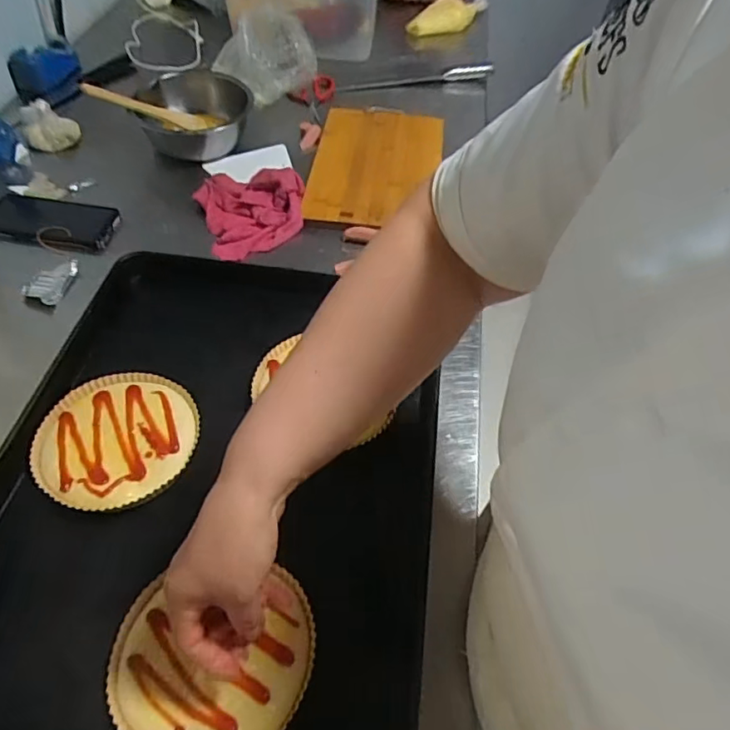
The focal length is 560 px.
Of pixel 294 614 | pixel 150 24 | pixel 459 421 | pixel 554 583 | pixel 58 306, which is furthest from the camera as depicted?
pixel 150 24

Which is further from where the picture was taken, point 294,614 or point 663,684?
point 294,614

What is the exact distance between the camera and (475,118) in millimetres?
1108

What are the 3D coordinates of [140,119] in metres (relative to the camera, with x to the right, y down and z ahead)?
(-0.316, -0.346, 0.788)

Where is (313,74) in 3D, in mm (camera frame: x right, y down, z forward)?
(-88, -492, 948)

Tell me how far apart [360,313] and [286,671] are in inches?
10.67

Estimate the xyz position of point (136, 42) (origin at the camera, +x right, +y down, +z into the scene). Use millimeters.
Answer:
(-426, -601, 1044)

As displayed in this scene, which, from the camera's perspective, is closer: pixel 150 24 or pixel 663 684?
pixel 663 684

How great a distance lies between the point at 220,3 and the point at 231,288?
2.700 ft

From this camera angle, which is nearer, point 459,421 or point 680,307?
point 680,307

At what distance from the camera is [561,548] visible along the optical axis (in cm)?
21.9

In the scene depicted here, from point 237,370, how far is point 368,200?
0.333 m

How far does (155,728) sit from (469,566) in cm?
25.8

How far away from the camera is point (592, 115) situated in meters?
0.247

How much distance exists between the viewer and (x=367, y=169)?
822 millimetres

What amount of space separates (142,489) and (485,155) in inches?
15.67

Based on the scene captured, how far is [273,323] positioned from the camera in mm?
667

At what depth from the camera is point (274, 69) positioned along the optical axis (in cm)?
86.7

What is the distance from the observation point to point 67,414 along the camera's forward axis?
1.790 feet

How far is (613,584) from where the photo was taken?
0.195 meters

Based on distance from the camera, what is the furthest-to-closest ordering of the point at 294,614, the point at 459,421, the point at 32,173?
the point at 32,173
the point at 459,421
the point at 294,614

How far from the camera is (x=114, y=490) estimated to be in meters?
0.498

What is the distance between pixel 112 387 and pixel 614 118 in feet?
1.655
